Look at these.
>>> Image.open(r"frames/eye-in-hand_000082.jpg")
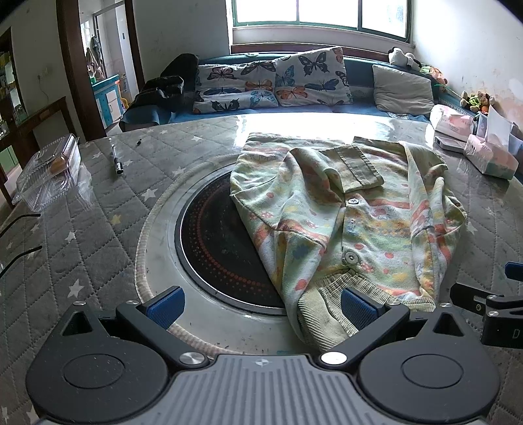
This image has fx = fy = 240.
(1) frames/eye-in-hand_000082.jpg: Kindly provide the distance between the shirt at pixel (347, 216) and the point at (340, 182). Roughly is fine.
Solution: I'd say 49 mm.
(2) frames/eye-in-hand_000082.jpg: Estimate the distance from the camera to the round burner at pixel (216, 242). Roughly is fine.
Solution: Maybe 247 mm.
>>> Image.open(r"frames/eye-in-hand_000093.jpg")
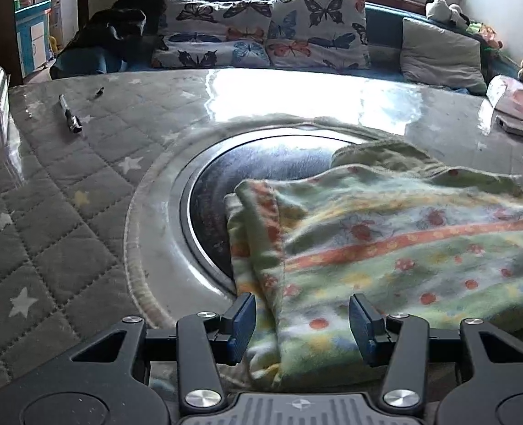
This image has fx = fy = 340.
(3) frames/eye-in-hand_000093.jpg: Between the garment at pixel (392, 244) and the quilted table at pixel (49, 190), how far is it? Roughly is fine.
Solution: About 290 mm, straight-line.
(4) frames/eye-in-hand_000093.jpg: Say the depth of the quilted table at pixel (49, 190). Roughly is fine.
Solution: I'd estimate 266 mm.
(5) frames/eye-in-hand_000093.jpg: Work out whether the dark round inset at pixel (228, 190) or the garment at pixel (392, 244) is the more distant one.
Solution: It would be the dark round inset.
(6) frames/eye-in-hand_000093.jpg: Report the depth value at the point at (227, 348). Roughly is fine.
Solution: About 99 mm from the camera.
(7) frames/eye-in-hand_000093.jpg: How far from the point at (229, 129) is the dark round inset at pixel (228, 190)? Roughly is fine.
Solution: It comes to 107 mm.
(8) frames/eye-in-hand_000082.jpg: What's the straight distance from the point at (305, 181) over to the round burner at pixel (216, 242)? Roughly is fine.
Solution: Just about 124 mm.
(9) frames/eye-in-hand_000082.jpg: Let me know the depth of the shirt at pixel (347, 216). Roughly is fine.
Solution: It's about 253 mm away.
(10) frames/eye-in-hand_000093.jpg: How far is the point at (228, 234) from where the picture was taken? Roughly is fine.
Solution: 247 mm.
